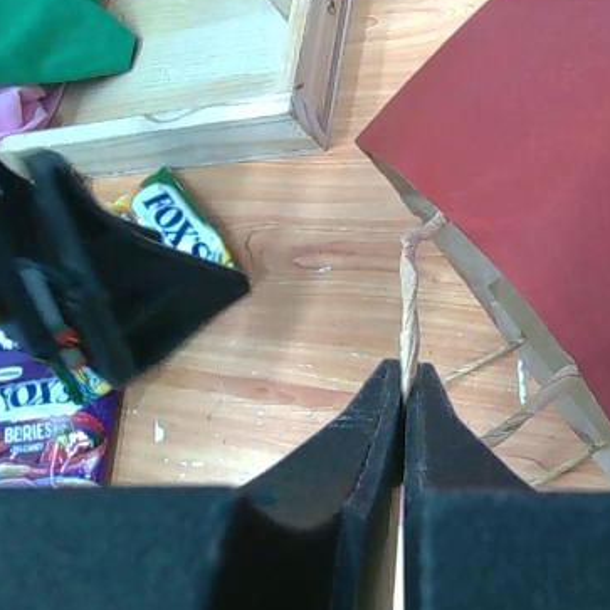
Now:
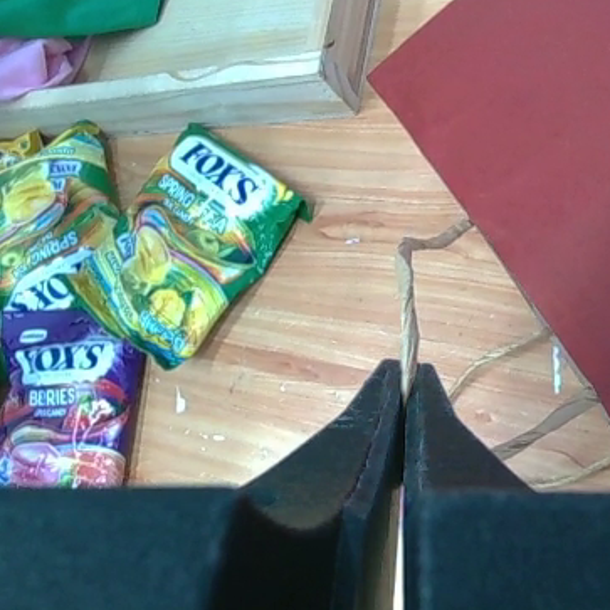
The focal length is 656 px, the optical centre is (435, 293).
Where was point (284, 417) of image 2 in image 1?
[261, 440]
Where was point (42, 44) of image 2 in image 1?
[17, 91]
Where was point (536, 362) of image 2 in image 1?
[502, 375]
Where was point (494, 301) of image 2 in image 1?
[461, 320]
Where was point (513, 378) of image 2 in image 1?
[481, 392]
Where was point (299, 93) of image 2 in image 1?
[271, 132]
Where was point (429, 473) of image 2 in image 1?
on the gripper
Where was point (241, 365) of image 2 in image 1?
[218, 392]
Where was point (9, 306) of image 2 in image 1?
out of view
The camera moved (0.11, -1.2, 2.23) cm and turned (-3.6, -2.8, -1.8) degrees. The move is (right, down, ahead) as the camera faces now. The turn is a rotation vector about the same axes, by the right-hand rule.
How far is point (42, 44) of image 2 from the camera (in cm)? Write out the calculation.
Match in image 1: (17, 91)
Lens distortion: too large to triangulate
Depth ≈ 52.1 cm
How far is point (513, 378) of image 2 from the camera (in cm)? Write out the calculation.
Match in image 1: (481, 392)
Lens distortion: small
With the camera's turn undone = (481, 392) rotated by (3.6, 2.8, 1.8) degrees = (510, 352)
Parallax in y = 352 - 378 = -26 px
Pixels from centre = 352 - 293 = 59 px
Depth = (focal length · move down - pixels from centre · move ahead) / parallax = (656 · (-1.2) - 59 · 2.23) / (-26) = (-787.2 - 131.57) / (-26) = -918.77 / (-26) = 35.3 cm
